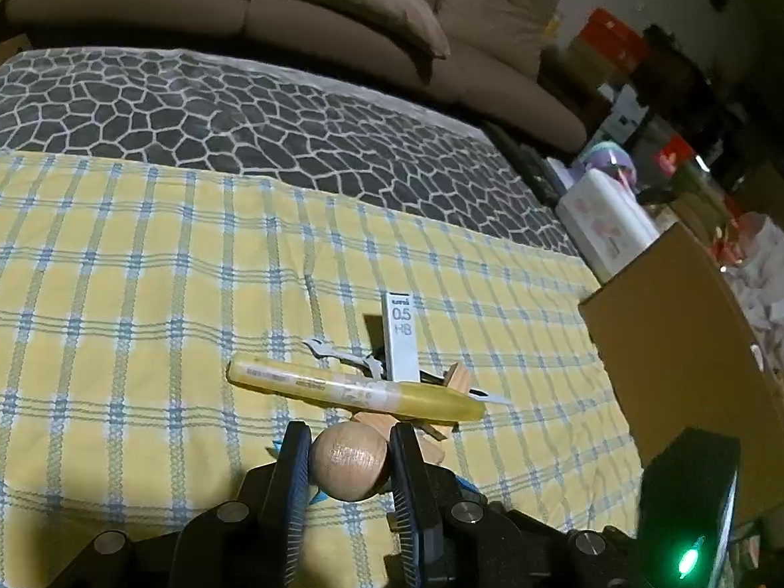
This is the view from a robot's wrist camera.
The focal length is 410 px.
Determine if the round wooden ball sits right or left of the yellow checked cloth at (32,326) in the picture.
1. right
2. left
1. right
With respect to the yellow checked cloth at (32,326), where is the round wooden ball in depth from the camera: farther or closer?
1. farther
2. closer
2. closer
In the image, to move the round wooden ball to the yellow checked cloth at (32,326), is the direction down or up?
1. down
2. up
2. up
Is a finger opening of 0.87cm wide enough for the round wooden ball?
1. Yes
2. No
2. No
